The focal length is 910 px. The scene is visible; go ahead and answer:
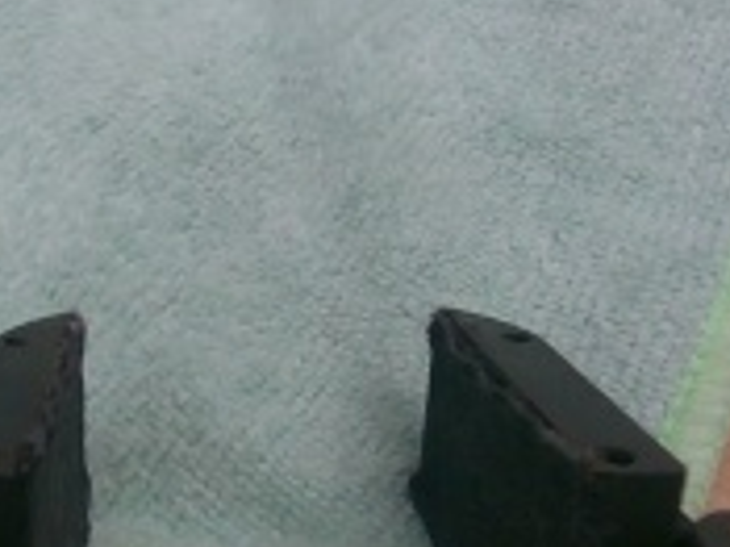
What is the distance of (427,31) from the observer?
15.4 cm

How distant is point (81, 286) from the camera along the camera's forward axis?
11.2cm

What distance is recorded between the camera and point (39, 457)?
0.068 m

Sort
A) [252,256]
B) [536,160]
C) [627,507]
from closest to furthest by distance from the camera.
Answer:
[627,507], [252,256], [536,160]

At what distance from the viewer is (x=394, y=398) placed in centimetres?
10.4

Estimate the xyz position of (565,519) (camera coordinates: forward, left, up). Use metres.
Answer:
(0.074, -0.015, -0.019)

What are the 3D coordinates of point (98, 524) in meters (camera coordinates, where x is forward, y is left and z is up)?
(0.092, 0.028, -0.027)

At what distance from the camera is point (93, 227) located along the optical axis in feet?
0.394

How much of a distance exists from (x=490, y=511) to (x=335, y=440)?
2.1cm

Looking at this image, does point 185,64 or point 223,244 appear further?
point 185,64

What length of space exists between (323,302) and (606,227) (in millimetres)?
39

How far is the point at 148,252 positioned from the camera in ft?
0.385

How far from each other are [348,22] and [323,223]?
4.7cm

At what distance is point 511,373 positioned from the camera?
86 millimetres

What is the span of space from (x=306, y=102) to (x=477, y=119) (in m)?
0.026

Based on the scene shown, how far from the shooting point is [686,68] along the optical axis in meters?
0.156

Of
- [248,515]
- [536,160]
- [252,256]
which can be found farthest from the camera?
[536,160]

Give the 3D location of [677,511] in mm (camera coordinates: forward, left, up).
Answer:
(73, -23, -18)

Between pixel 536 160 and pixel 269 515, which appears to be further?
pixel 536 160

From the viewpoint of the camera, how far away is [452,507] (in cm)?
9.1

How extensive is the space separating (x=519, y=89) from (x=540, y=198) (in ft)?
0.080

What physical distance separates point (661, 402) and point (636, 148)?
0.051 m
